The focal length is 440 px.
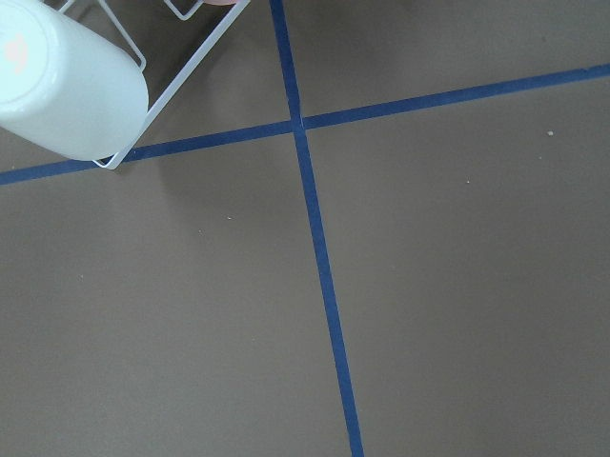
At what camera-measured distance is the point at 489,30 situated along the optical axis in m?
0.354

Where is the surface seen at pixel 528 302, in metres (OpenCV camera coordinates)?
(0.181, 0.058, 0.360)

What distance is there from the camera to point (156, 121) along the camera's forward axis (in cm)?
35.6

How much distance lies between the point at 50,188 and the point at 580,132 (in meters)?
0.431

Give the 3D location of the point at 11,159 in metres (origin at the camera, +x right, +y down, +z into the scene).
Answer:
(-0.237, -0.058, 0.357)

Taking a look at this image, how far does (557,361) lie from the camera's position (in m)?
0.362

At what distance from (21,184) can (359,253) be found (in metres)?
0.279

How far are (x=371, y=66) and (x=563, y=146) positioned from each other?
6.62 inches

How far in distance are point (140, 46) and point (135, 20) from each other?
0.021 metres

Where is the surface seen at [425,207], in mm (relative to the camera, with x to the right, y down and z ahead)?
(97, -19, 358)

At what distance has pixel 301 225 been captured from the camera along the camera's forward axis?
0.359 m

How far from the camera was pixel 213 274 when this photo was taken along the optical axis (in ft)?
1.180

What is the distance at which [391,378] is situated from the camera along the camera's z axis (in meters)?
0.362

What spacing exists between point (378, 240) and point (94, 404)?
268mm

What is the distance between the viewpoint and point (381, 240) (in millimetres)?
359

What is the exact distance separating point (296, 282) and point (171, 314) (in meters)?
0.106

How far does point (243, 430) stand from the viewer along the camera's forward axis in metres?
0.363

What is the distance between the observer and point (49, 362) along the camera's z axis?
361mm
